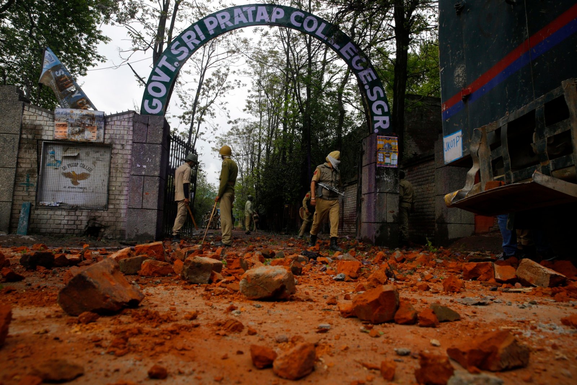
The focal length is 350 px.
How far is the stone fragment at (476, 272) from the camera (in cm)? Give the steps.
Opposite edges: (462, 272), (494, 271)
Actual size: about 35.2 cm
Apparent size = sqrt((494 - 462)^2 + (272 - 271)^2) = 32 px
Distance from the camera = focal length * actual size / apparent size = 350 * 35.2 / 32 = 385.0 cm
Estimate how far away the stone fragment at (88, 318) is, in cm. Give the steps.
Opposite edges: (77, 321), (98, 314)
Actual size: about 12.5 cm
Apparent size = sqrt((98 - 77)^2 + (321 - 314)^2) = 22 px
Distance from the camera = focal length * actual size / apparent size = 350 * 12.5 / 22 = 198.9 cm
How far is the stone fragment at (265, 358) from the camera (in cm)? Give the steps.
Opposite edges: (250, 355), (277, 355)
Actual size: about 11.9 cm
Apparent size = 277 - 250 = 27 px
Distance from the camera = focal length * actual size / apparent size = 350 * 11.9 / 27 = 154.3 cm
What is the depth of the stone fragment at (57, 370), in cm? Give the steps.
Opposite edges: (31, 370), (83, 370)
Actual size: about 20.5 cm
Apparent size = 83 - 31 = 52 px
Distance from the camera = focal length * actual size / apparent size = 350 * 20.5 / 52 = 138.0 cm
